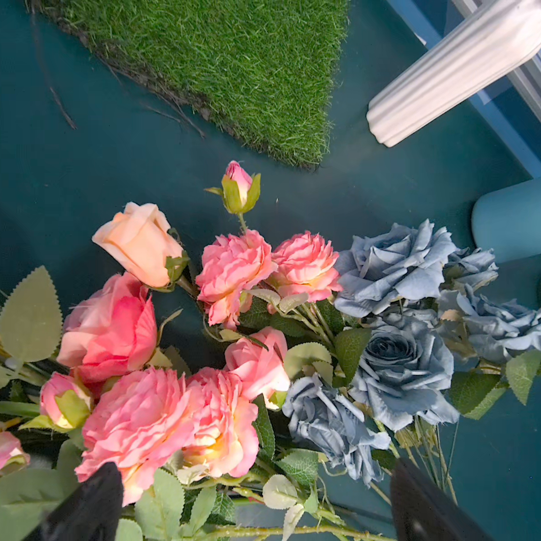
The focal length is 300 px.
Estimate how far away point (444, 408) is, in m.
0.213
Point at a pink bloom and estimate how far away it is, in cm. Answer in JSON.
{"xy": [238, 263], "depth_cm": 19.8}
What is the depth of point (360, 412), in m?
0.215
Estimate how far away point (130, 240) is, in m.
0.190
